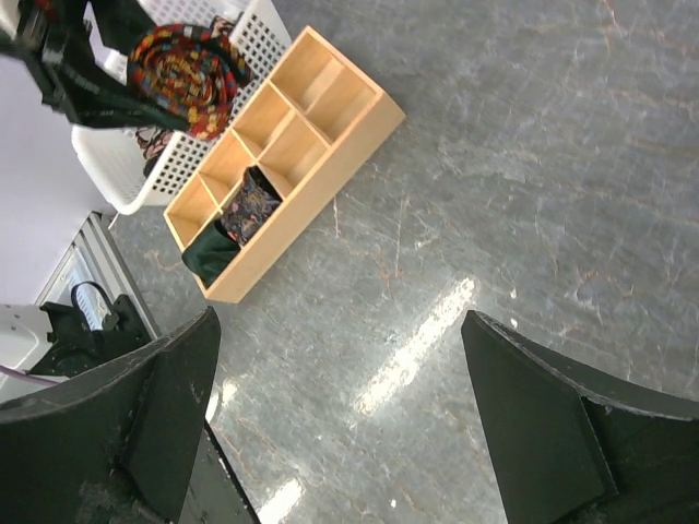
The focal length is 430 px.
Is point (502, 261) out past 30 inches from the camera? No.
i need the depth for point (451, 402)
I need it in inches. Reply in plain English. 15.4 inches.
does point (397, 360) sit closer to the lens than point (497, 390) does No.
